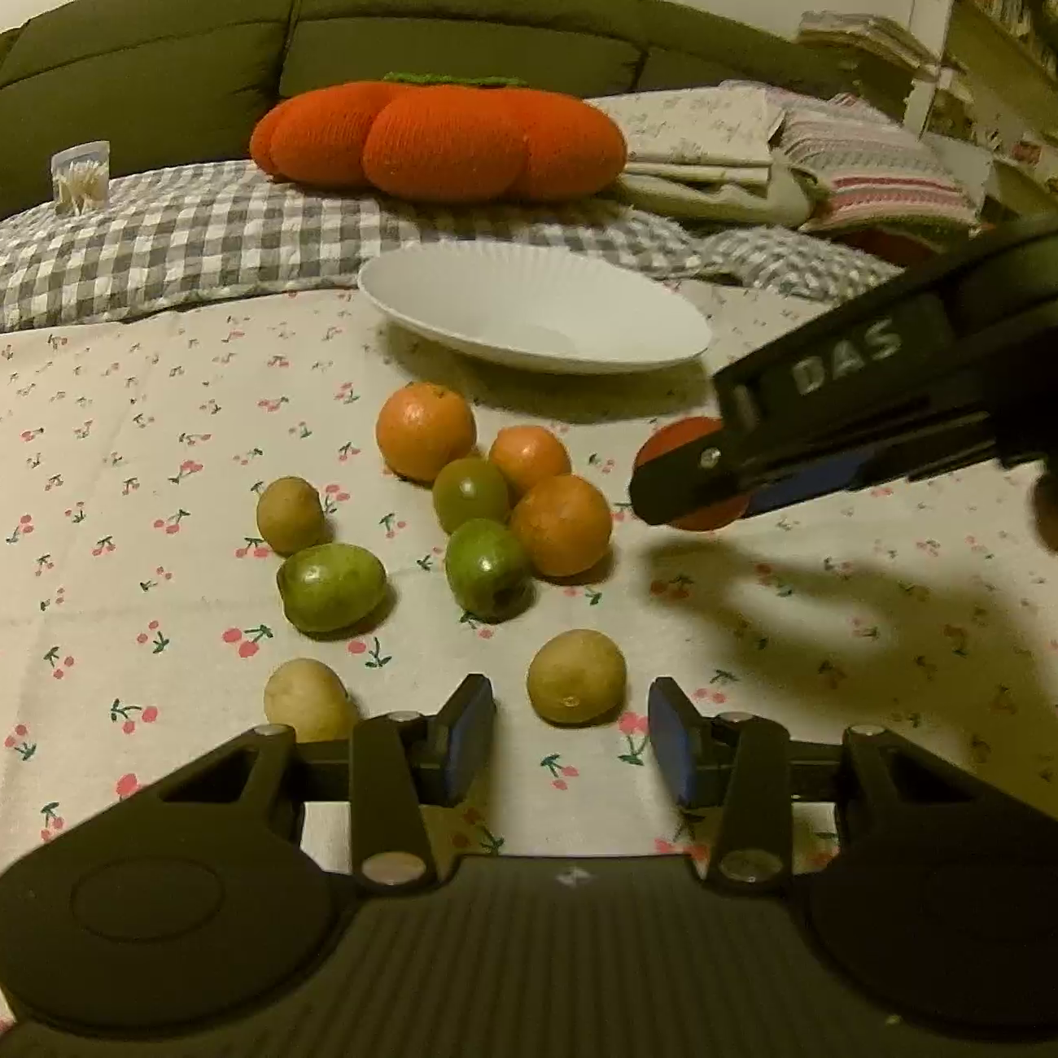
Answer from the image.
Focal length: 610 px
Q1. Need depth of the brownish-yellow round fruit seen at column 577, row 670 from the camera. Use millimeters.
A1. Maybe 159 mm.

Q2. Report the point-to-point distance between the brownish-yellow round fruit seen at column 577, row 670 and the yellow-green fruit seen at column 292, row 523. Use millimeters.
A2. Estimated: 111 mm.

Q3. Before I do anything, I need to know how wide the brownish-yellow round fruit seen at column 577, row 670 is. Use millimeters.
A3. About 27 mm.

